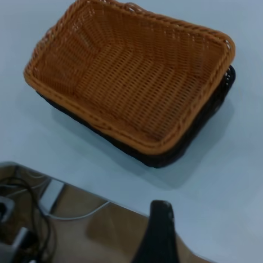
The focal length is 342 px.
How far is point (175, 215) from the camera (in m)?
0.531
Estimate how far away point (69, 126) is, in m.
0.642
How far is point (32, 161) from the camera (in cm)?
62.8
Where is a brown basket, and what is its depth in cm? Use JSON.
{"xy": [135, 77], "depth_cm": 58.8}
